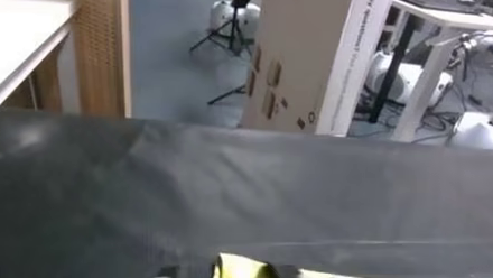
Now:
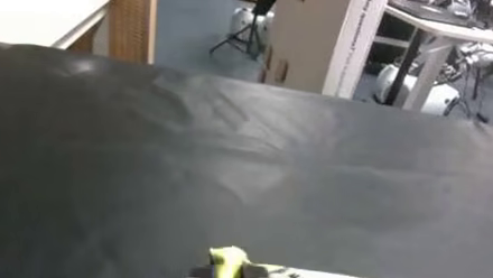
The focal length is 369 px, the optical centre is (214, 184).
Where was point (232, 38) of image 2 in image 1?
[213, 34]
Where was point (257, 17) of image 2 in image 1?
[237, 10]
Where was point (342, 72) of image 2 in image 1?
[345, 76]
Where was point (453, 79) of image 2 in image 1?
[451, 66]
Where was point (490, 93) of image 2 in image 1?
[480, 73]
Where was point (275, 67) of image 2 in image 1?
[265, 70]
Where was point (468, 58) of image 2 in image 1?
[466, 43]
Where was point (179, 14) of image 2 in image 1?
[155, 11]
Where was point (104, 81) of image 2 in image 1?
[58, 158]
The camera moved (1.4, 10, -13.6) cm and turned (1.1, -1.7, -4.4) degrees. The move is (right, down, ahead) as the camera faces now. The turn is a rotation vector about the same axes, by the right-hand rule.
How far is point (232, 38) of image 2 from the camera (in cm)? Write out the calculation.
In image 1: (213, 34)
Lens distortion: small
Corrected for the turn = (213, 34) rotated by (-1.1, 1.7, 4.4) degrees = (235, 43)
Disparity in y = 43 − 38 = 5 px, too small to triangulate
Estimated depth ≈ 362.4 cm
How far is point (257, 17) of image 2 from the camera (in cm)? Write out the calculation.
In image 1: (237, 10)
Lens distortion: small
Corrected for the turn = (237, 10) rotated by (-1.1, 1.7, 4.4) degrees = (261, 21)
Disparity in x = 261 − 257 = 4 px, too small to triangulate
Estimated depth ≈ 349.1 cm
